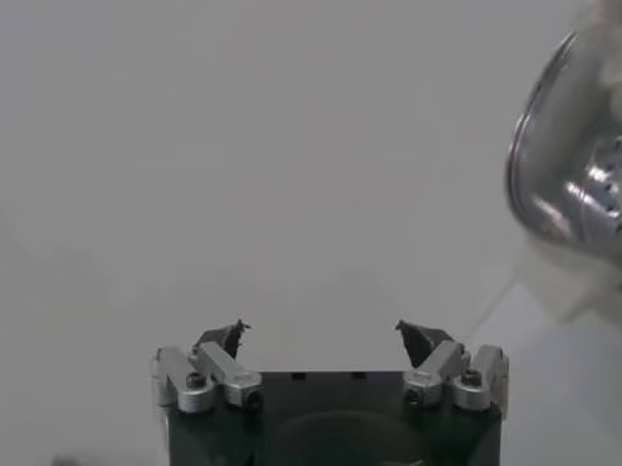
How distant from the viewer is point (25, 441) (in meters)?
0.70

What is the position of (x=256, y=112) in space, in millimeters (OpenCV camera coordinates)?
(-74, -164, 563)

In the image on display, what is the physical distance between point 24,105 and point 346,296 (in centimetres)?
52.9

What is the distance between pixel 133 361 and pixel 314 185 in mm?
416

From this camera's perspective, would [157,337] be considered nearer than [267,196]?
No

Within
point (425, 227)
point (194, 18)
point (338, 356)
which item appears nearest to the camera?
point (194, 18)

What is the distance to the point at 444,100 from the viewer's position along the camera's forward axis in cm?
56.1

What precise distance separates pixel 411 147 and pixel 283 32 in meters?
0.23

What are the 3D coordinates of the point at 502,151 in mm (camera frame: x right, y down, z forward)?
(264, -113, 581)

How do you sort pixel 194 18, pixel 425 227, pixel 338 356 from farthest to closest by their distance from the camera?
1. pixel 338 356
2. pixel 425 227
3. pixel 194 18

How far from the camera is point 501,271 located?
2.100 ft

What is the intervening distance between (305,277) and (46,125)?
0.42 metres

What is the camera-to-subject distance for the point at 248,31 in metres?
0.53

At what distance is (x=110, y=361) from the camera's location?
2.207ft

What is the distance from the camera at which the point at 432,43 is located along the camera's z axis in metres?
0.54

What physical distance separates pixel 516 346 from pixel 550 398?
3.80 inches

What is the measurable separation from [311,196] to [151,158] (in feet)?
0.76

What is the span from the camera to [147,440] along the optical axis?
71.6 cm

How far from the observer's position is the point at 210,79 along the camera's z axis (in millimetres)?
549

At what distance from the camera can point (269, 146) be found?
0.58m

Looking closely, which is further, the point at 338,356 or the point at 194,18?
the point at 338,356

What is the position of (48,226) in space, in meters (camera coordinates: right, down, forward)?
(-0.387, -0.010, 0.600)

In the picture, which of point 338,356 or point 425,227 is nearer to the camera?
point 425,227
